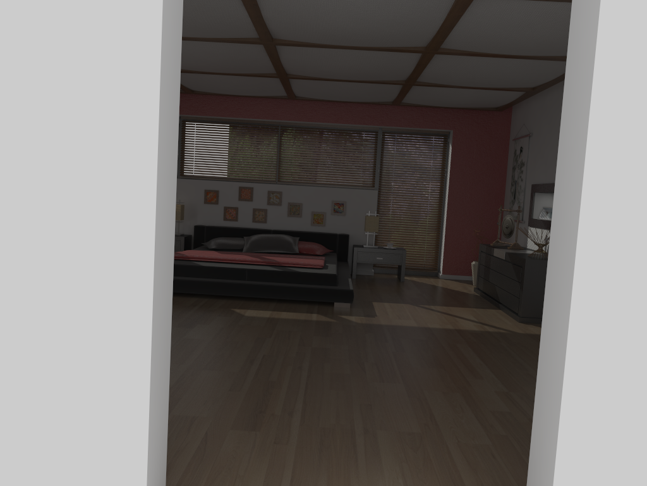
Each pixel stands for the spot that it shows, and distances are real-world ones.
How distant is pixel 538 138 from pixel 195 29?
428 cm

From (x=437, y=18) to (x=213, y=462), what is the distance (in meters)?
3.20

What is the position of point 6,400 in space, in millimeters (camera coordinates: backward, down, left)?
(-1660, 465, 939)

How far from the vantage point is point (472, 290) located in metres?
7.09

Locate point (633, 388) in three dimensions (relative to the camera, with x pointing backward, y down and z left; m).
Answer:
(-1.62, 0.42, -0.90)

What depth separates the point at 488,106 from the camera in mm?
7338

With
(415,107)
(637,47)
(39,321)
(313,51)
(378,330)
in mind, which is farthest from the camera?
(415,107)

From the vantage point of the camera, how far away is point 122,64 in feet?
5.15

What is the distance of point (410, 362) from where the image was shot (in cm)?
380

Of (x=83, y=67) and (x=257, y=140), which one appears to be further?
(x=257, y=140)

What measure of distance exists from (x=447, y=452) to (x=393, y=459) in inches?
10.6

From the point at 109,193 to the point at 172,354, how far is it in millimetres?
2281

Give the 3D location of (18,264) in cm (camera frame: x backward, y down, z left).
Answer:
(-163, 6, 89)

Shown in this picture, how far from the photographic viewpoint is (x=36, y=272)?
5.33 feet

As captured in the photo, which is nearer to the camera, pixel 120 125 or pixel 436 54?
pixel 120 125

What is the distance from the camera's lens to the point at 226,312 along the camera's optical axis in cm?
502

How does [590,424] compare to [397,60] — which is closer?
[590,424]

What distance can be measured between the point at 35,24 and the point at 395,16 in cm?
278

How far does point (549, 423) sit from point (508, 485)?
0.66 metres

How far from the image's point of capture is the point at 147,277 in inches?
63.8

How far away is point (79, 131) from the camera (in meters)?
1.59

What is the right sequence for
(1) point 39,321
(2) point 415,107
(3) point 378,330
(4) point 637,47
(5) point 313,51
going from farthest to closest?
(2) point 415,107 → (5) point 313,51 → (3) point 378,330 → (1) point 39,321 → (4) point 637,47

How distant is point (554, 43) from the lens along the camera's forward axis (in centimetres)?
418
